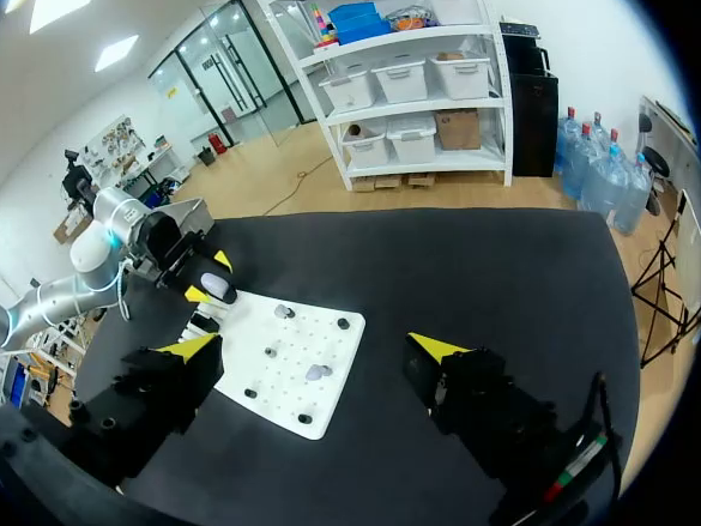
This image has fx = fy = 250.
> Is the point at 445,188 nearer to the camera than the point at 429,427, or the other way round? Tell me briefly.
Pretty sure it's the point at 429,427.
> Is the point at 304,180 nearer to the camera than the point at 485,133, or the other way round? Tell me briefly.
Pretty sure it's the point at 485,133.
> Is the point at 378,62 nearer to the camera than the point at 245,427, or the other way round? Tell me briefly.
Pretty sure it's the point at 245,427.
